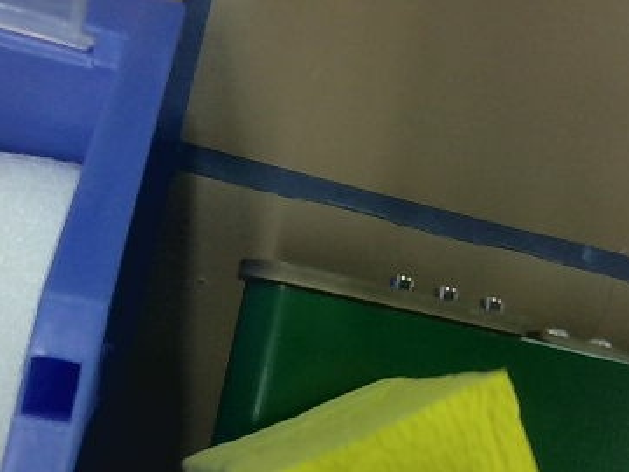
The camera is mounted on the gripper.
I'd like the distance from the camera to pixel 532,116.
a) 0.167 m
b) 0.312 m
b

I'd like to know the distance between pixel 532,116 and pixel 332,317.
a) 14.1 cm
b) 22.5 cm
a

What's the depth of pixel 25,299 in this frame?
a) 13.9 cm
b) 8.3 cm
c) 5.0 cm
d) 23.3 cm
d

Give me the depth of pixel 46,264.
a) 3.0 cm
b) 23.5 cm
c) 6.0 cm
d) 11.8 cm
b

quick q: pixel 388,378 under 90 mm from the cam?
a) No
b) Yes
a

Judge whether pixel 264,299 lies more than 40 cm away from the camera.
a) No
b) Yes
a

